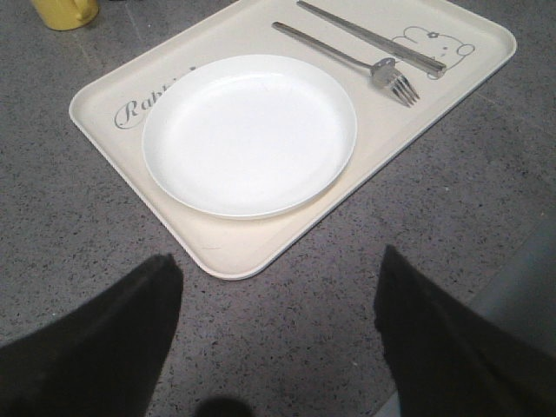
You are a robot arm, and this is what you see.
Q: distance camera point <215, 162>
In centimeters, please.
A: 36.6 cm.
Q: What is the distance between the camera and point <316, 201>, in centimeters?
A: 33.8 cm.
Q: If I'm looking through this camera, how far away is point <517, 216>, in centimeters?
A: 32.2 cm.
